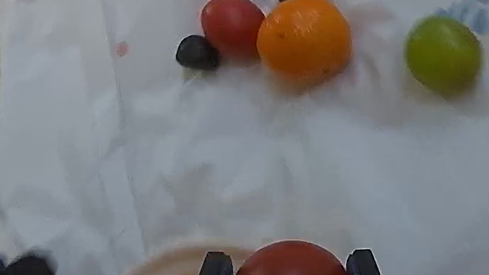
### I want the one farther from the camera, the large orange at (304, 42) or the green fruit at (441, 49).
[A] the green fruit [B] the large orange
B

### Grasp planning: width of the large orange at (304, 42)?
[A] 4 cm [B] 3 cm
A

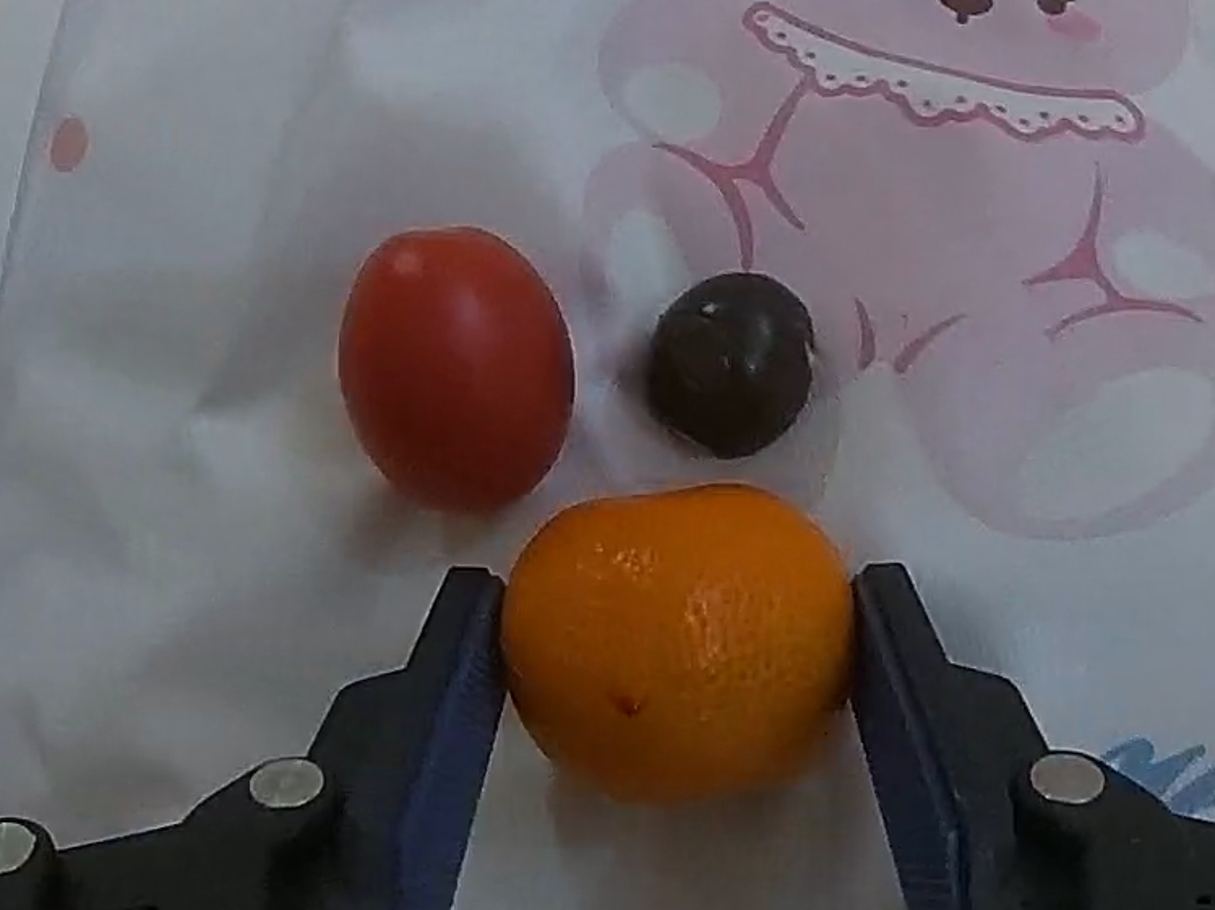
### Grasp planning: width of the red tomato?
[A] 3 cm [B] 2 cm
A

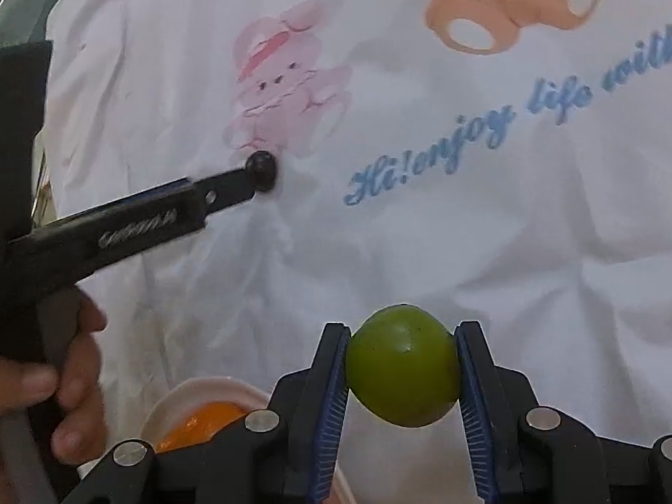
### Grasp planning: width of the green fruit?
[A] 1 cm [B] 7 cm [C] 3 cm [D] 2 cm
C

